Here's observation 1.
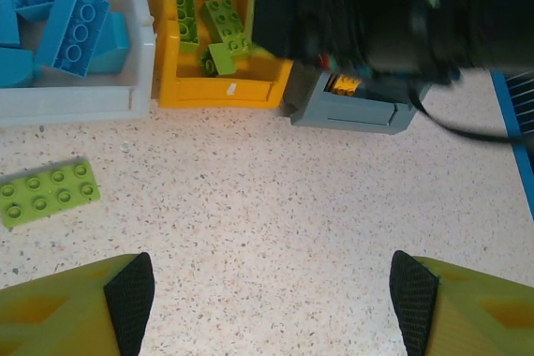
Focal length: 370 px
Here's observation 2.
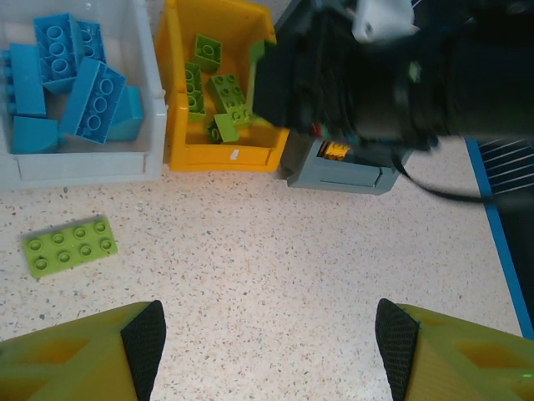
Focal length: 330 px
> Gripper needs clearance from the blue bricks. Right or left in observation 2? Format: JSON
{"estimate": "right"}
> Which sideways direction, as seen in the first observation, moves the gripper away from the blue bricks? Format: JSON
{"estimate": "right"}
